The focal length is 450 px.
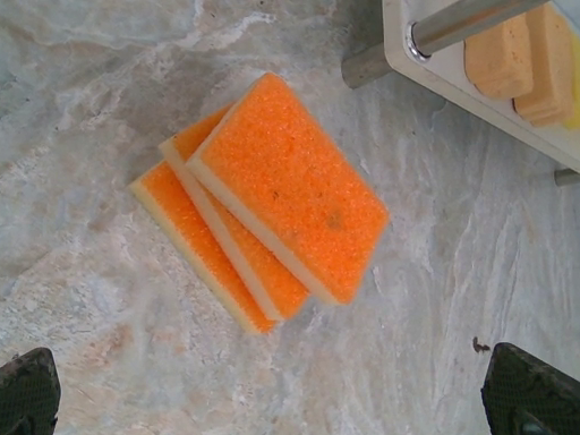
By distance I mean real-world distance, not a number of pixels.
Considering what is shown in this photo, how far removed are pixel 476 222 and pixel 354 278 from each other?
0.292 meters

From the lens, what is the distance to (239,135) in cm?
21.0

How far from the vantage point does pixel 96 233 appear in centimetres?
22.1

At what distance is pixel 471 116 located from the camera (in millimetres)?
515

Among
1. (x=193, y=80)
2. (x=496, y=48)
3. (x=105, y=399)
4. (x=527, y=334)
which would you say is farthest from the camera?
(x=527, y=334)

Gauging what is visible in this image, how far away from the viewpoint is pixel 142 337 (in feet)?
0.752

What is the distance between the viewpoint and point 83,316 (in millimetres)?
211

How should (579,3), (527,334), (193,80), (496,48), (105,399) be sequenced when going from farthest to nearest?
(579,3), (527,334), (496,48), (193,80), (105,399)

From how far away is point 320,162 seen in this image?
242 millimetres

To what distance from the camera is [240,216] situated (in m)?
0.221

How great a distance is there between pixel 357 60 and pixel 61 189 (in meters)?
0.249

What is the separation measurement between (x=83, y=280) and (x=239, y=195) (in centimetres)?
8.9

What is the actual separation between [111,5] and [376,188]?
240 mm

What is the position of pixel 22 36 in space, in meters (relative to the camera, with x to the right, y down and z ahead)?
(-0.131, -0.089, 0.209)

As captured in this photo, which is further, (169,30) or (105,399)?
(169,30)

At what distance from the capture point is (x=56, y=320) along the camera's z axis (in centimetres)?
20.3

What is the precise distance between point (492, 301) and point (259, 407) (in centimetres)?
32.1

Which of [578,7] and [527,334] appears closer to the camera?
[527,334]

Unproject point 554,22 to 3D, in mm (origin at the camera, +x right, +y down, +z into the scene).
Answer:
(255, -189, 440)

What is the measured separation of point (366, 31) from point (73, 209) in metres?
0.304

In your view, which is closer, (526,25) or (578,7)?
(526,25)

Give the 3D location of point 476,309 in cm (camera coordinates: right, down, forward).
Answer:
(19.0, 9.4, 46.3)

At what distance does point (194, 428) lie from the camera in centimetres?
24.2
